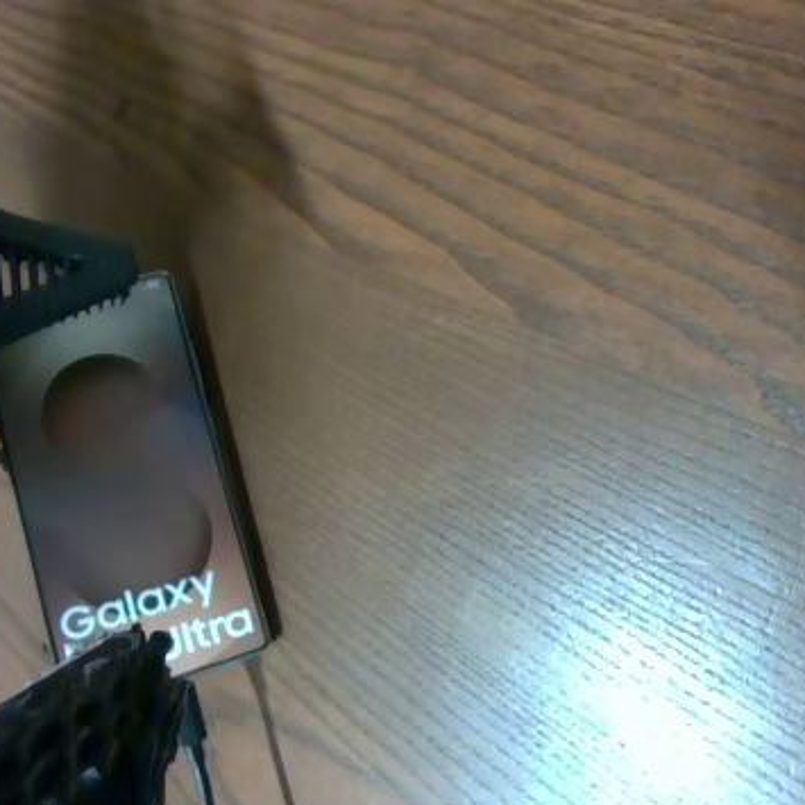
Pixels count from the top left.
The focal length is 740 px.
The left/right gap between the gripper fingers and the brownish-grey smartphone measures 158 millimetres left.
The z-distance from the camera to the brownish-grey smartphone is 292 millimetres.
